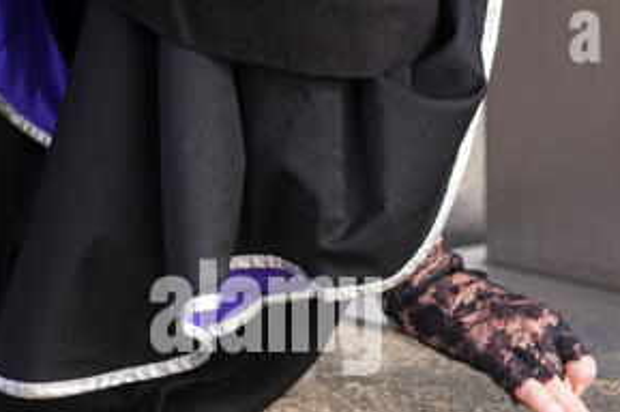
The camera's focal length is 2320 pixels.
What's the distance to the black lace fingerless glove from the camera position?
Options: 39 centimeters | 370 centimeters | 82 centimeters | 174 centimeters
174 centimeters

